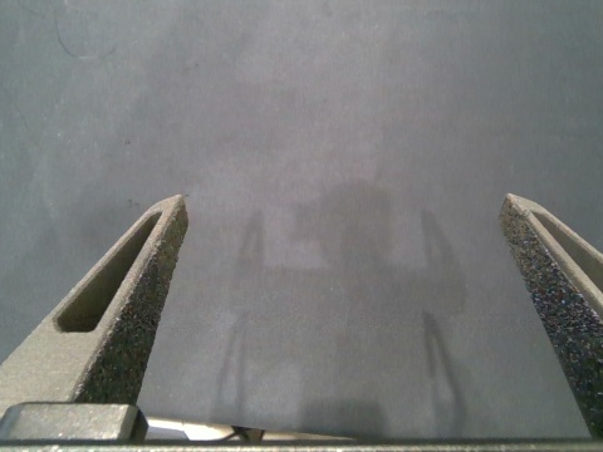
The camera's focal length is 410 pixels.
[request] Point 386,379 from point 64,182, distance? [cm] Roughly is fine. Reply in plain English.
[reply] A string stretched from point 386,379 to point 64,182 would measure 23cm.
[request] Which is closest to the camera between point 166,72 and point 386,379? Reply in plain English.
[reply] Looking at point 166,72 and point 386,379, the camera sits closer to point 386,379.
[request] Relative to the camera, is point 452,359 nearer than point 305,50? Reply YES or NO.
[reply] YES
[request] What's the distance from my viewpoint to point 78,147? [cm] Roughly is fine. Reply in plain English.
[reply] From the viewpoint of this photo, point 78,147 is 27cm away.
